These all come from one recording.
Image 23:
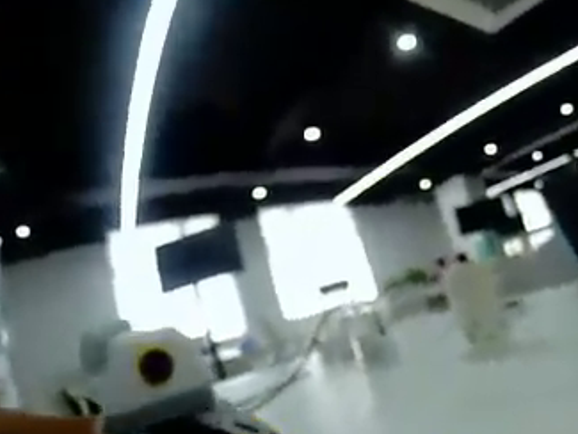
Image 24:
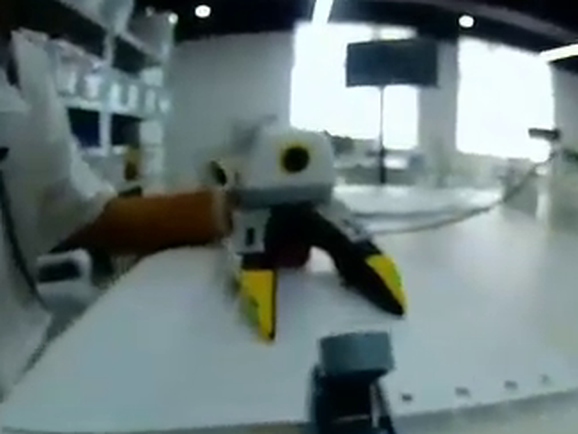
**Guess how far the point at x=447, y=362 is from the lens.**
0.2 m

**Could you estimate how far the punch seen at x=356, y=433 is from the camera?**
0.1 m

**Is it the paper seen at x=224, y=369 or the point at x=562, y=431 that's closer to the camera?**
The point at x=562, y=431

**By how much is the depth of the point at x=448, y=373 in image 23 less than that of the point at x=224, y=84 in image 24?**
4.3 m

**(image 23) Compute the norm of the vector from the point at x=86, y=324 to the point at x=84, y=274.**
0.6 m

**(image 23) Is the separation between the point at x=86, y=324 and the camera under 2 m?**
No

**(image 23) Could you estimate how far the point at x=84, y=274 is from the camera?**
4.4 m

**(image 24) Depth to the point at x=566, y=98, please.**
4.4 m

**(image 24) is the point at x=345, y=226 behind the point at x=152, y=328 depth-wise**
Yes

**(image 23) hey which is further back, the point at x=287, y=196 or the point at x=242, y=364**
The point at x=287, y=196

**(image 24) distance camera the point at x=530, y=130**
0.6 m

